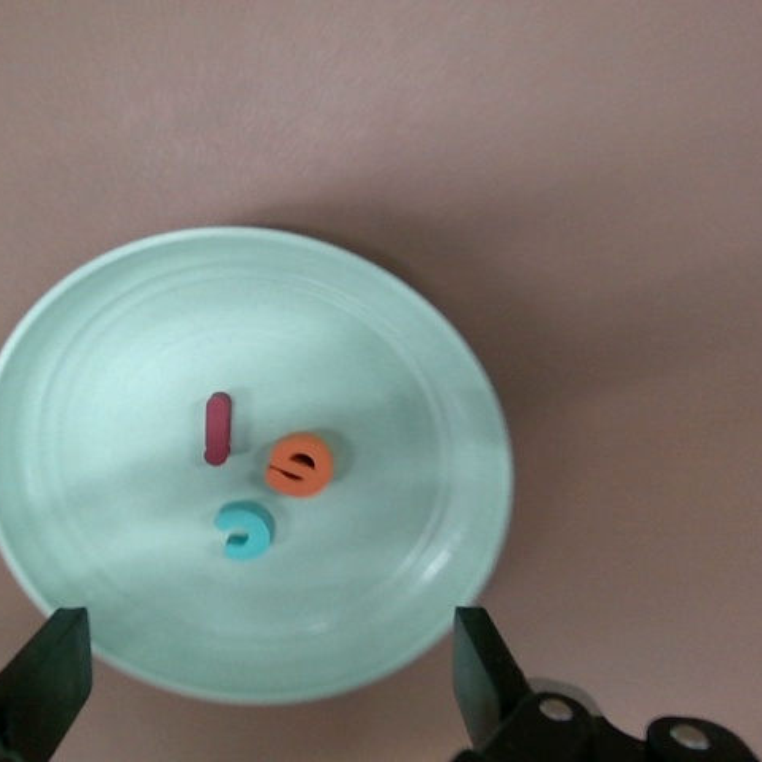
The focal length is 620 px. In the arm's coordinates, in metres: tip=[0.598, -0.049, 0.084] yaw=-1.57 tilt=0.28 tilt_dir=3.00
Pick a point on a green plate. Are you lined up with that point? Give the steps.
Green plate: at (102, 492)
Spot straight below the gripper: (293, 482)
Gap right in the image: about -0.077 m
Gap up in the image: about -0.009 m
Image right, in the arm's axes = (cos(yaw), sin(yaw)) = (cos(-1.57), sin(-1.57)) = (0.001, -1.000)
Image up, in the arm's axes = (-sin(yaw), cos(yaw)) = (1.000, 0.001)
Move = gap right * image right + gap up * image up = -0.077 * (0.001, -1.000) + (-0.009) * (1.000, 0.001) = (-0.009, 0.077) m
Target = tip + move = (0.598, -0.049) + (-0.009, 0.077) = (0.589, 0.028) m
Length of the move = sqrt((-0.009)^2 + 0.077^2) = 0.078 m
Lined up (within 0.02 m)? 0.078 >= 0.02, so no
